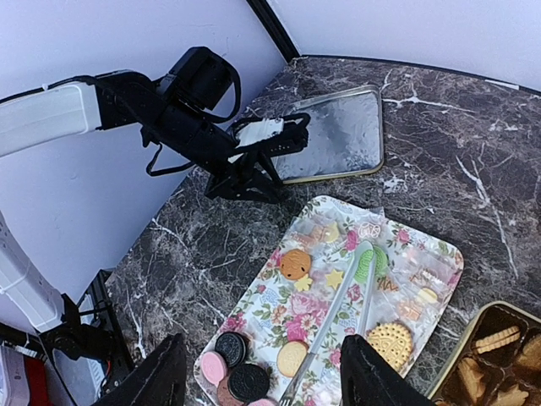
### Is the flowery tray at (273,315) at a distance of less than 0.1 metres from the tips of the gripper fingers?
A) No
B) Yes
A

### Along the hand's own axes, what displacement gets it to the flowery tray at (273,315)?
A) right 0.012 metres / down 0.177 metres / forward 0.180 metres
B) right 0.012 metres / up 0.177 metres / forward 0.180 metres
A

